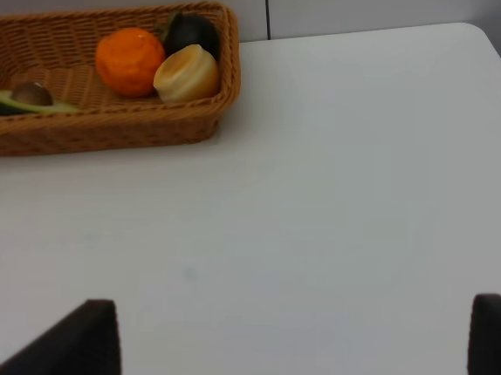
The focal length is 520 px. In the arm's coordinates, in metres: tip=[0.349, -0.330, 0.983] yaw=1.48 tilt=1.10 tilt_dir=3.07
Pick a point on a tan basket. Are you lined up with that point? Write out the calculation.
Tan basket: pixel (114, 126)
Going straight down, the gripper lands: below the picture
Offset right in the picture ~ -0.163 m
Offset up in the picture ~ 0.306 m
Picture right, in the arm's axes = (cos(yaw), sin(yaw)) = (cos(1.48), sin(1.48)) = (0.091, 0.996)
Picture up, in the arm's axes = (-sin(yaw), cos(yaw)) = (-0.996, 0.091)
Move = offset right * picture right + offset up * picture up = -0.163 * (0.091, 0.996) + 0.306 * (-0.996, 0.091) = (-0.320, -0.135) m
Target = tip + move = (0.349, -0.330) + (-0.320, -0.135) = (0.029, -0.465) m
Distance to move = sqrt((-0.320)**2 + (-0.135)**2) = 0.347 m
Lined up (within 0.02 m)? 0.347 >= 0.02, so no
